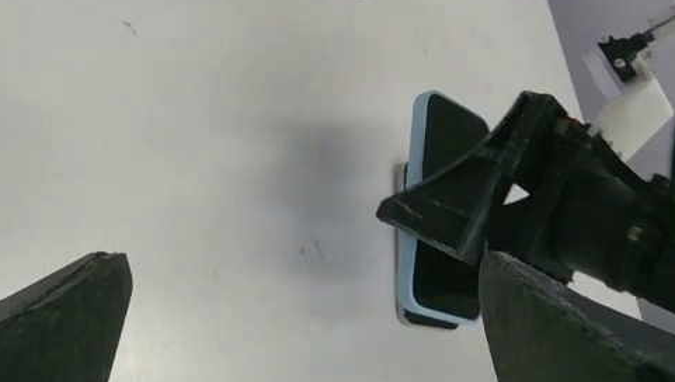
Question: How far is pixel [569, 166] from me, looking through this camera? In inches, please.
Answer: 13.2 inches

Question: Find which of pixel [452, 315] and pixel [379, 250] lies farther from the camera.
Answer: pixel [379, 250]

Question: How much distance lies between pixel [205, 267] and pixel [258, 193], point to point? In inches, please.
Answer: 2.9 inches

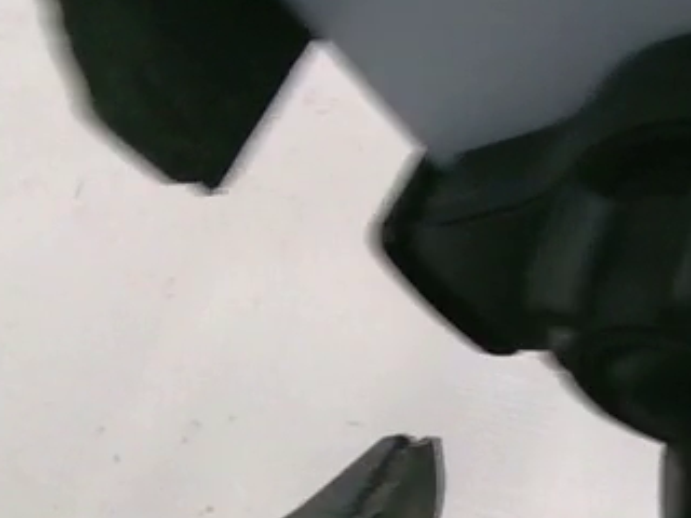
Question: How far is pixel [502, 398] from me, looking through this camera? In inches, please.
Answer: 17.2 inches

Question: Find which of pixel [72, 203] and pixel [206, 167] lies farther from the camera.
Answer: pixel [72, 203]

Question: How much distance lies between pixel [502, 398] and pixel [510, 31], point to point? In inches, please.
Answer: 14.1 inches

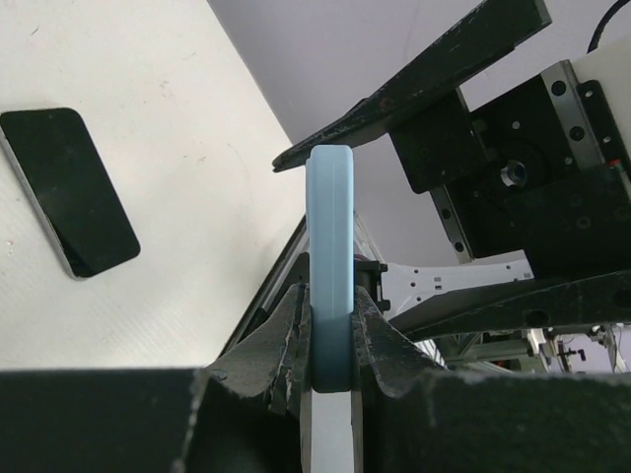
Question: How far is pixel [423, 185] from me, looking through this camera? In inches, please.
Answer: 9.2 inches

Question: Find which of pixel [493, 168] and pixel [432, 210] lies farther from the camera.
Answer: pixel [432, 210]

Question: How much distance lies between pixel [432, 210] and pixel [419, 371], point to point? In inches, please.
Answer: 28.5 inches

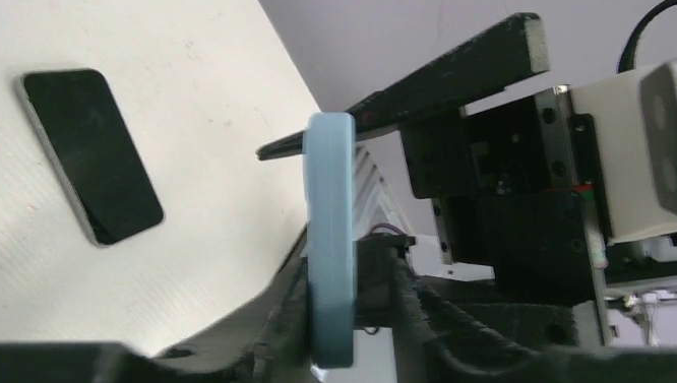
Question: How far is pixel [128, 148] from me, looking through this camera? In inches, please.
Answer: 15.8 inches

Question: Find which of pixel [529, 117] and pixel [181, 97] lies farther from the camera.
Answer: pixel [181, 97]

Question: How much distance lies between pixel [181, 97] and pixel [299, 344], point to point? In inches, please.
Answer: 17.6 inches

